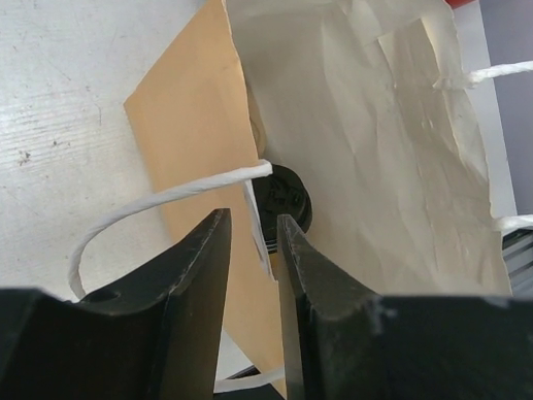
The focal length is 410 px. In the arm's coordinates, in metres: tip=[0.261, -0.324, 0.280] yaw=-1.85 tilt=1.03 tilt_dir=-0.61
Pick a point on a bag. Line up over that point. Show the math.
Bag: pixel (342, 47)
Spot straight below the gripper: (133, 206)
Error right in the image ≈ 0.096 m
Error up in the image ≈ 0.104 m
Image right, in the arm's axes = (cos(yaw), sin(yaw)) = (cos(-1.85), sin(-1.85)) = (-0.276, -0.961)
Image up, in the arm's axes = (-sin(yaw), cos(yaw)) = (0.961, -0.276)
Move = error right * image right + error up * image up = 0.096 * (-0.276, -0.961) + 0.104 * (0.961, -0.276) = (0.073, -0.121) m
Goal = tip + move = (0.261, -0.324) + (0.073, -0.121) = (0.334, -0.445) m
Length of the move = sqrt(0.073^2 + (-0.121)^2) = 0.141 m
Lined up before moving (within 0.02 m)? 0.141 >= 0.02, so no
